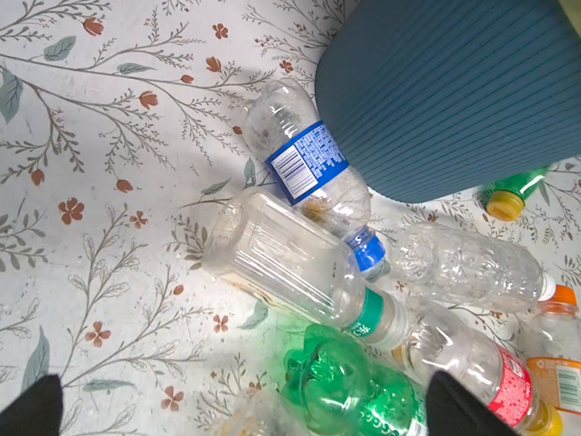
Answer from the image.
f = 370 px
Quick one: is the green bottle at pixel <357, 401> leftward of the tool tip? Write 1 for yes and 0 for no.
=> 0
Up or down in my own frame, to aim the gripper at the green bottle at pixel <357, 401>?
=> down
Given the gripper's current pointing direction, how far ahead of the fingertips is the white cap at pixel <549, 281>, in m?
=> 0.213 metres
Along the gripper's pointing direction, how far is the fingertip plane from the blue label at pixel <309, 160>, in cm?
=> 19.5 centimetres
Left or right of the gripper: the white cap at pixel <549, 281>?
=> right
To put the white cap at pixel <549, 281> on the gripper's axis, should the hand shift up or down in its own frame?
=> down
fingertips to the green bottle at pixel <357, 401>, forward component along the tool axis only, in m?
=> 0.084 metres
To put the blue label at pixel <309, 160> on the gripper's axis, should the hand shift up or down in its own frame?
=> down
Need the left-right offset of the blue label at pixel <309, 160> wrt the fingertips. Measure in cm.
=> right: 5.4 centimetres
